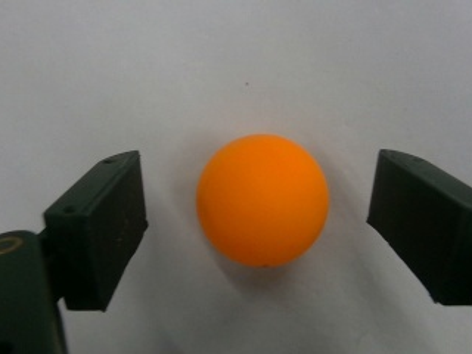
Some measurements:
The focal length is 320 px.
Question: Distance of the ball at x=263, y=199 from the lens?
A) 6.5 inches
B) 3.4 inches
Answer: B) 3.4 inches

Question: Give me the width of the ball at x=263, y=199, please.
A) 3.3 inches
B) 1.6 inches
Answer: B) 1.6 inches

